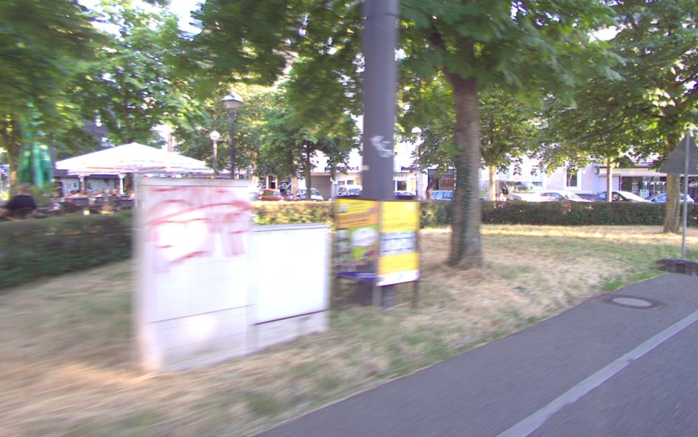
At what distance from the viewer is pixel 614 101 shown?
14.6 meters

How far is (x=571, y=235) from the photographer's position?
12.2m

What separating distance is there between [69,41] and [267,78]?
427 cm

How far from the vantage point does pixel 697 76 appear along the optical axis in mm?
13290

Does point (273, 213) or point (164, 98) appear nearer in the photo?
point (273, 213)

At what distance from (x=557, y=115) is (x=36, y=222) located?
40.8 feet

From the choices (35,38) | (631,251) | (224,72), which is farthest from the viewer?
(631,251)

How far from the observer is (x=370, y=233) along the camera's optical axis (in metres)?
5.15

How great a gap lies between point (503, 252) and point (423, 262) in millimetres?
2230

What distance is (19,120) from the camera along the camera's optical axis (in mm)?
12935

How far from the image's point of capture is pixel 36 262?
21.4 feet

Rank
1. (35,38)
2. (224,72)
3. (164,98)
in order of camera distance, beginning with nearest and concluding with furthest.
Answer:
1. (35,38)
2. (224,72)
3. (164,98)

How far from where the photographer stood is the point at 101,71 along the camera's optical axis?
2033cm

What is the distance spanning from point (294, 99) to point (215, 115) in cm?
2397

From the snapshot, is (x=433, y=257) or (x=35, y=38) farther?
(x=433, y=257)

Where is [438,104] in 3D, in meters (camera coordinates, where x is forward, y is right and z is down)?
(10.62, 2.01, -2.48)

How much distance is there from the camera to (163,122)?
2201cm

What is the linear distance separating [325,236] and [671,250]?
956 cm

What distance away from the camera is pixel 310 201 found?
12.8 meters

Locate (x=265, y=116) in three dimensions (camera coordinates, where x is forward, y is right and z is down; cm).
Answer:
(2383, -422, -497)

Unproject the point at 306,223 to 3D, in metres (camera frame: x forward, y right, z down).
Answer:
(4.35, -0.39, 0.04)

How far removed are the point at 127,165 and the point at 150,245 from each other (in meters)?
18.2
